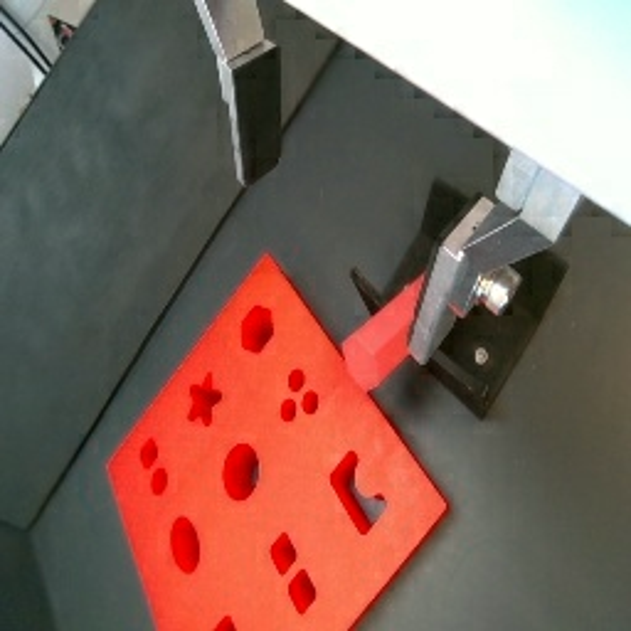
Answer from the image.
Report the point-to-point distance between the spot at (417, 287) and the spot at (324, 230). Give it in millimetres.
=> 166
Tell me the distance from the viewpoint to the spot at (245, 82). Give it in millimetres.
=> 137
Along the viewing direction, how far away is the spot at (353, 205)? Give it in millimetres.
=> 411
At what distance from the camera does the spot at (72, 412) appear? Give it in millimetres.
=> 459
If I'm looking through this camera, how far away is the spot at (324, 230)? Give it in millimetres.
=> 417
What's the camera depth reading for the spot at (16, 331)? Give it in millimetres.
=> 429
